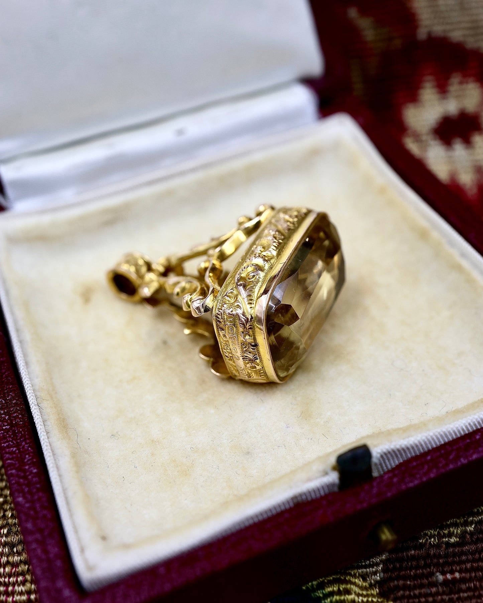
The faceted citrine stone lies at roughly thirteen centimetres from the camera.
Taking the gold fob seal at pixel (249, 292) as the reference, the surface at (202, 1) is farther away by four centimetres.
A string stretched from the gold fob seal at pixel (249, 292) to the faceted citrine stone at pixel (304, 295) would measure one centimetre.
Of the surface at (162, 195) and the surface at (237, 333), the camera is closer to the surface at (237, 333).
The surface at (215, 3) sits sixteen centimetres from the camera.
